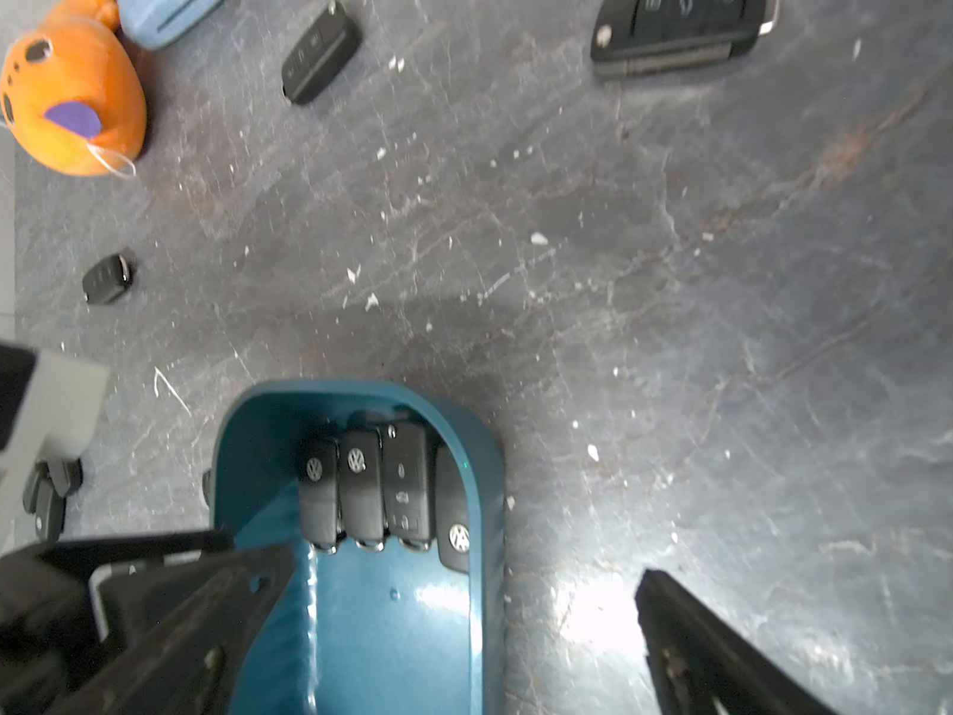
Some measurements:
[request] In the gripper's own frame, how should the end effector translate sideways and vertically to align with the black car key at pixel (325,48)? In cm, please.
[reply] Go 8 cm left and 14 cm up.
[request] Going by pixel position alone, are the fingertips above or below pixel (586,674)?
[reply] In the photo, the fingertips are above pixel (586,674).
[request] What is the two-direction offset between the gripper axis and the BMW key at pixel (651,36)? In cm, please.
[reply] It's 9 cm right and 13 cm up in the gripper's frame.
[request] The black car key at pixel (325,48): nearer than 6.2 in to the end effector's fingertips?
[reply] No
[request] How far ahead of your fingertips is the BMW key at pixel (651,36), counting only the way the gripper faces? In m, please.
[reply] The BMW key at pixel (651,36): 0.15 m.
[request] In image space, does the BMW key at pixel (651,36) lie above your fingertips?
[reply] Yes.
